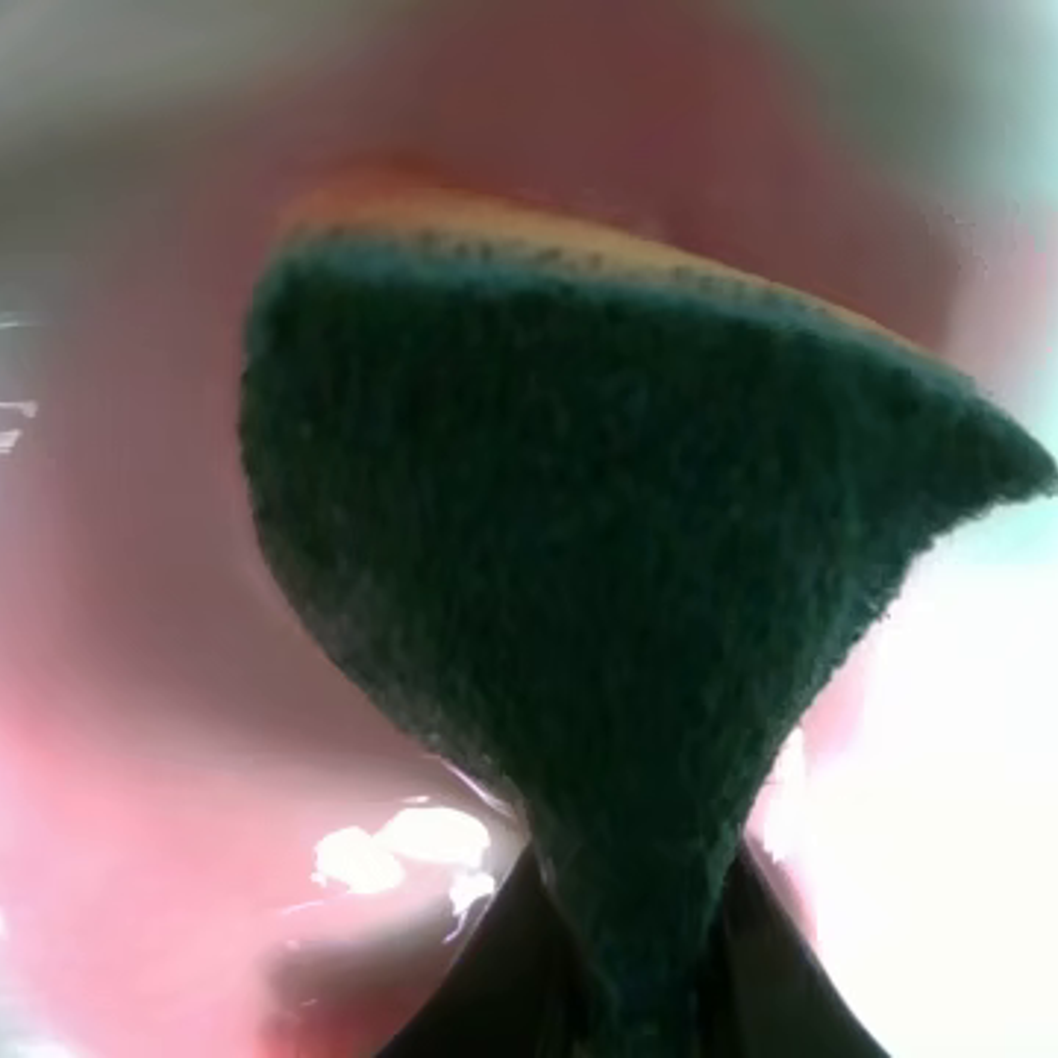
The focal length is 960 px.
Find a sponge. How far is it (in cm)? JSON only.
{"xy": [612, 468], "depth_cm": 6.9}
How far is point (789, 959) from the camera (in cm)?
6.6
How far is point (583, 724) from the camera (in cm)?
7.1
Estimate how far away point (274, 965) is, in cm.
11.0
